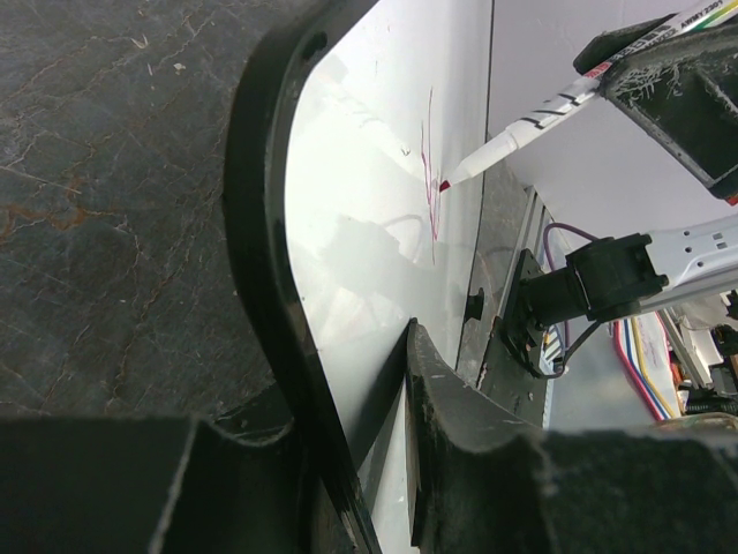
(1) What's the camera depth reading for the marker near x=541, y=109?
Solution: about 170 millimeters
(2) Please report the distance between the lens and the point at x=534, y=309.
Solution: about 551 millimeters
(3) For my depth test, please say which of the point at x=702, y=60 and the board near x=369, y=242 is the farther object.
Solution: the point at x=702, y=60
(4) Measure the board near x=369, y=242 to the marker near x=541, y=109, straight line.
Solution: about 104 millimeters
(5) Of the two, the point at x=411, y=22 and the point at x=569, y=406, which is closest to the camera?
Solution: the point at x=411, y=22
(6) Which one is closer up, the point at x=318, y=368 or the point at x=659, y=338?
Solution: the point at x=318, y=368
